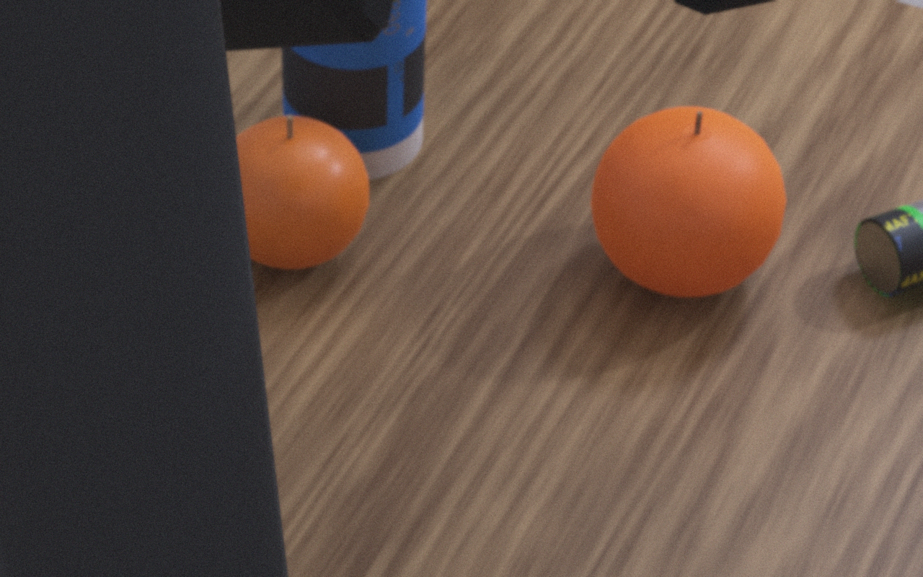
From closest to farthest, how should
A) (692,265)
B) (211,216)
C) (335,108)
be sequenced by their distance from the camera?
(211,216), (692,265), (335,108)

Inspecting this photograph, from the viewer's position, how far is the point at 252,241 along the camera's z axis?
0.900 meters

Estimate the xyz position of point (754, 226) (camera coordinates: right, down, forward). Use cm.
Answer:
(11.3, -2.4, 88.3)

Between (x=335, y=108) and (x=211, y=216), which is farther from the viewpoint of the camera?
(x=335, y=108)

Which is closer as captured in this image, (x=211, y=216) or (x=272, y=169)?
(x=211, y=216)

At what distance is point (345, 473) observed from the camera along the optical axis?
848 millimetres

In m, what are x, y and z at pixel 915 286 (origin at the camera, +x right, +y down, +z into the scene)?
(0.182, -0.001, 0.918)

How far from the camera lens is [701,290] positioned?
0.898m

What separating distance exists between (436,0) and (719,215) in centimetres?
24.3

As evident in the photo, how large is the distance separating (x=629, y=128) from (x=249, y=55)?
0.680 ft

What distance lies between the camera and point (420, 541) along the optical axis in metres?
0.826

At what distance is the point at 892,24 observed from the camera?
1063mm

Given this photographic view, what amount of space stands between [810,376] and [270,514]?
42.5 cm

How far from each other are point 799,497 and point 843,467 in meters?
0.024

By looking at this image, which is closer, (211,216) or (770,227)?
(211,216)

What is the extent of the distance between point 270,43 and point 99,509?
0.234 m

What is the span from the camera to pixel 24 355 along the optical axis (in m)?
0.460

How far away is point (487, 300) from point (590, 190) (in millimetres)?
82

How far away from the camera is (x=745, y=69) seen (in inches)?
40.73

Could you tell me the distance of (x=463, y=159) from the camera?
0.982 meters

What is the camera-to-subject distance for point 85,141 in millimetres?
437

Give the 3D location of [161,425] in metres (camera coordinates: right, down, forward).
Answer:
(-0.061, 0.028, 0.470)

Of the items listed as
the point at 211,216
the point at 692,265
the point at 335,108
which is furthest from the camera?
the point at 335,108
